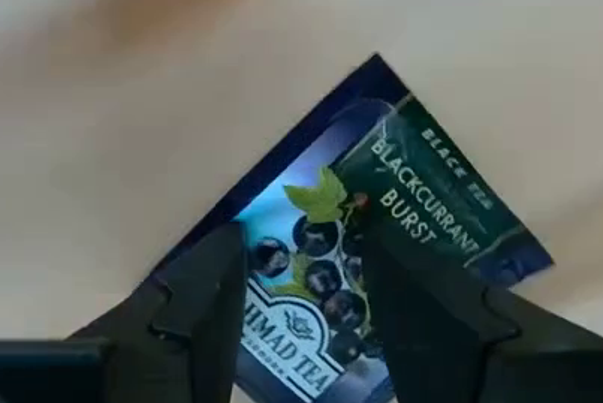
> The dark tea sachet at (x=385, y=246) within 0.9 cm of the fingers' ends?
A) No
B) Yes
A)
